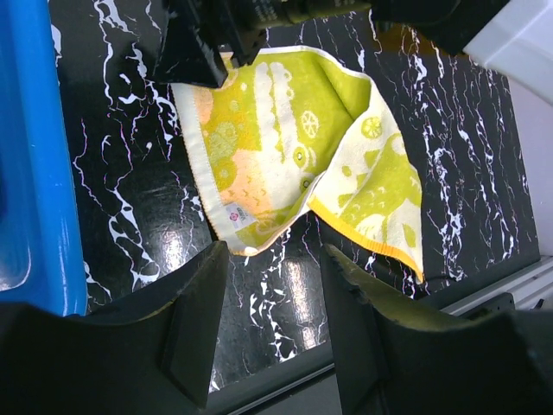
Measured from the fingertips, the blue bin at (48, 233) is 133 millimetres away.
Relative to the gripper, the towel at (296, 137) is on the right.
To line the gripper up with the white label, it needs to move 39 millimetres to the left.
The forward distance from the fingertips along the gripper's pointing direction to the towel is 245 millimetres.
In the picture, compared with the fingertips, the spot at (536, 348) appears lower.
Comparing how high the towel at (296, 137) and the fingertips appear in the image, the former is higher.
